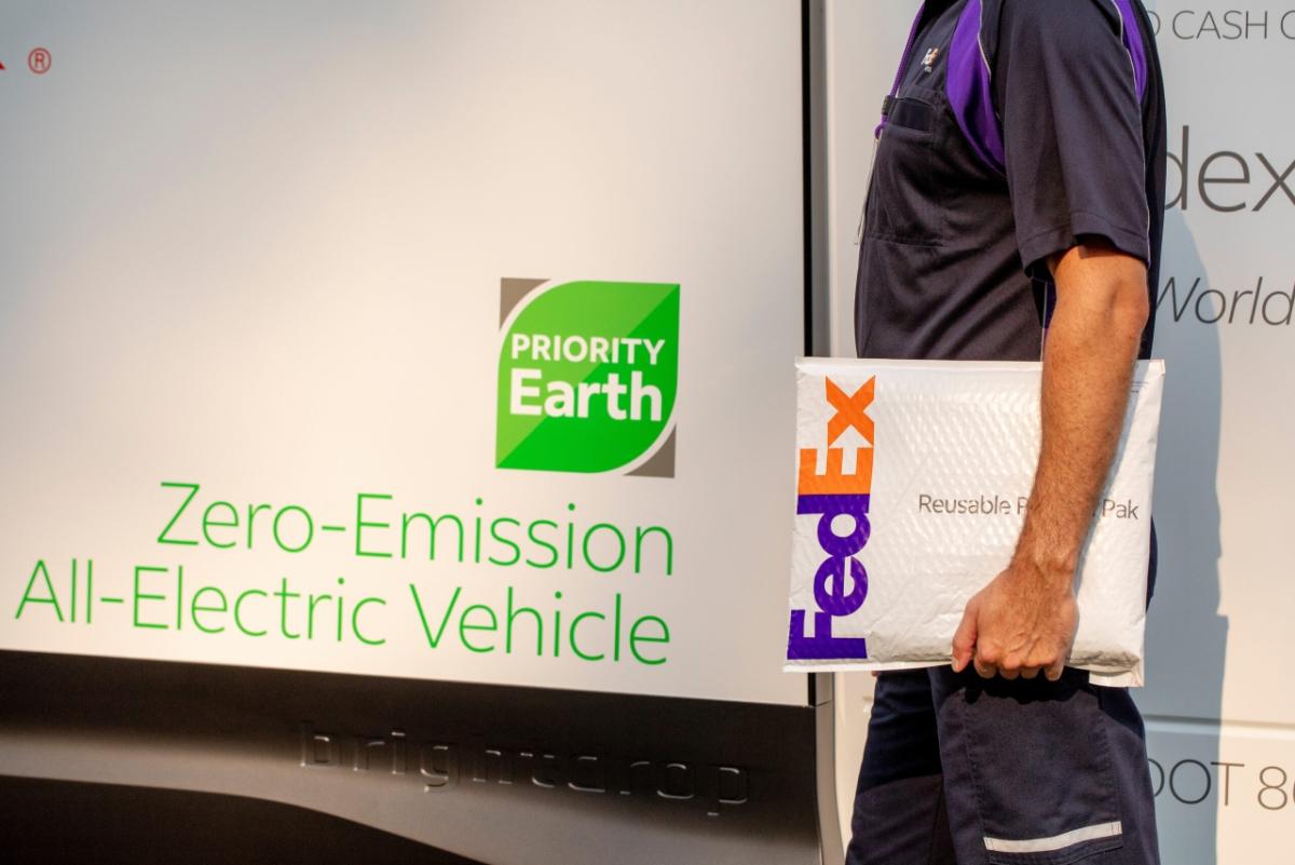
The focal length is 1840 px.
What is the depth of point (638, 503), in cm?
225.2
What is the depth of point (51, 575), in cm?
241.7
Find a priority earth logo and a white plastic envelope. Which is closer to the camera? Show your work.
Priority earth logo: pixel (588, 377), depth ≈ 226.0 cm
White plastic envelope: pixel (946, 512), depth ≈ 183.3 cm
Comparison: 183.3 < 226.0
Closer to the camera: white plastic envelope
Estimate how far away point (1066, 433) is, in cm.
176.2
